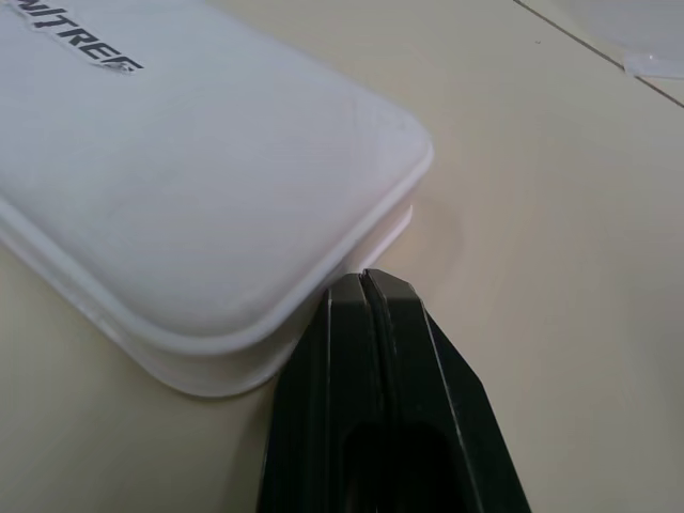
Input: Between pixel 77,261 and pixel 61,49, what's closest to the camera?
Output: Pixel 77,261.
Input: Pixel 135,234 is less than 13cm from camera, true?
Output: Yes.
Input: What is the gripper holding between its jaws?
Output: The gripper isn't holding anything between its jaws.
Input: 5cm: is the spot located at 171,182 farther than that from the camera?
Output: Yes.
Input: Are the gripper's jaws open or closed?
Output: The gripper's jaws are closed together.
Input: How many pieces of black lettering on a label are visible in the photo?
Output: One
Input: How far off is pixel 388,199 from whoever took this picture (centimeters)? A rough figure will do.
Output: About 9cm.
